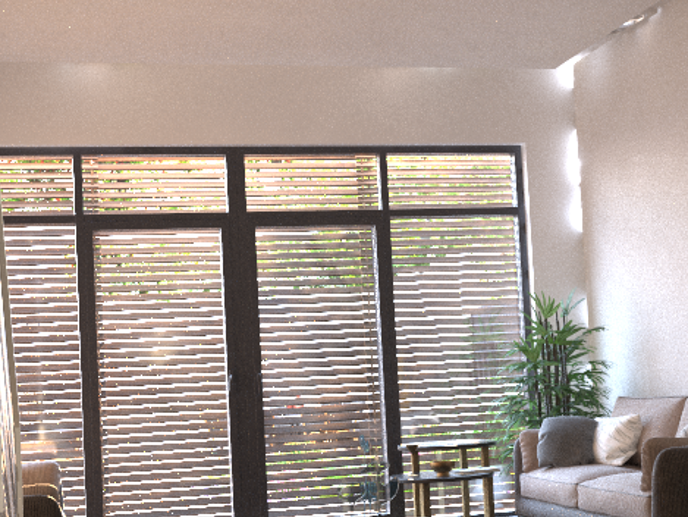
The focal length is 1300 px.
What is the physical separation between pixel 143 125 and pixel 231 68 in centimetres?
79

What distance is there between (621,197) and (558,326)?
106cm

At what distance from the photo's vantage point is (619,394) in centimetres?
962

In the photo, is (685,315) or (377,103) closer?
(685,315)

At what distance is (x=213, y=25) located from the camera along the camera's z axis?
8.39 meters

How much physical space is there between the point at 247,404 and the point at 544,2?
3663 mm

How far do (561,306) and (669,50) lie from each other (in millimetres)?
2035

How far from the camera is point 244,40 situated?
878 cm

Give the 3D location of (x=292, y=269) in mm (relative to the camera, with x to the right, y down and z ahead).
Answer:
(-385, 85, 9898)

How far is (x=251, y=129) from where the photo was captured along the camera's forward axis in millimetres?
9758

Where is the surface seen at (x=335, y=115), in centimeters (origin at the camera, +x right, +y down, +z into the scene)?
(-6, -108, 991)

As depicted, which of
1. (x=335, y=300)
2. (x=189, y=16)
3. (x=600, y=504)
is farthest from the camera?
(x=335, y=300)

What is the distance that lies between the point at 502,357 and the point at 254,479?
2166 mm

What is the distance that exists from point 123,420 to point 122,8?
3124 millimetres

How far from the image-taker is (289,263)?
32.5ft

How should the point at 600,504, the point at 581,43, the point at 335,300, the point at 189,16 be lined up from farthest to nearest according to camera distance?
the point at 335,300, the point at 581,43, the point at 189,16, the point at 600,504

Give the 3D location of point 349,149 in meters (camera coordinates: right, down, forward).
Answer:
(0.05, -0.84, 10.01)

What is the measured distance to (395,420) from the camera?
9.88 metres

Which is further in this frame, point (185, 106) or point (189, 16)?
point (185, 106)

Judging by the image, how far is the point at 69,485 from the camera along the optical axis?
30.8ft

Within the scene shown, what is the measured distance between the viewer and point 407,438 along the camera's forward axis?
9.95 meters

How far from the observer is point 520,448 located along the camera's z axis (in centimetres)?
873

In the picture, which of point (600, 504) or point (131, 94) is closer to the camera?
point (600, 504)
